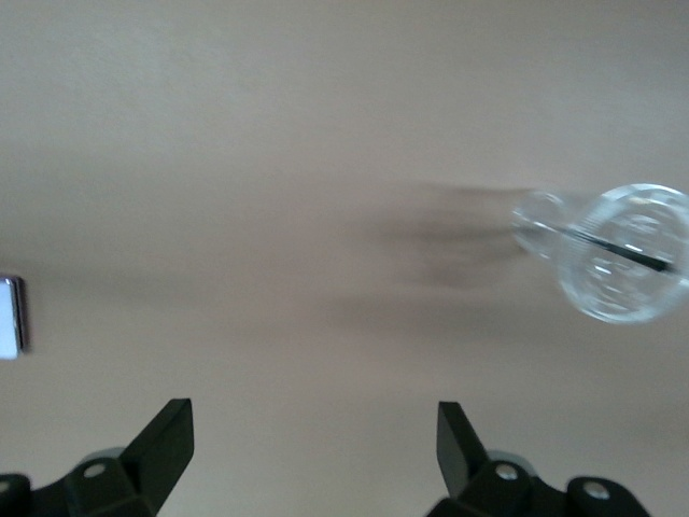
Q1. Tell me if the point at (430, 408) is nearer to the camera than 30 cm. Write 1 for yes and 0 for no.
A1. 0

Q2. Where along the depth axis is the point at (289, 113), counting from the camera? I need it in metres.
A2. 0.384

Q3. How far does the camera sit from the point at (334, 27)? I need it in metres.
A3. 0.365

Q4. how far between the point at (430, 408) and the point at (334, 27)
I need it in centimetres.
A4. 40.6

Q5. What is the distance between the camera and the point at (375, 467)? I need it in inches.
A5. 19.5

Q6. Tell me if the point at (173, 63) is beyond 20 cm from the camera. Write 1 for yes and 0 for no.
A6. 1

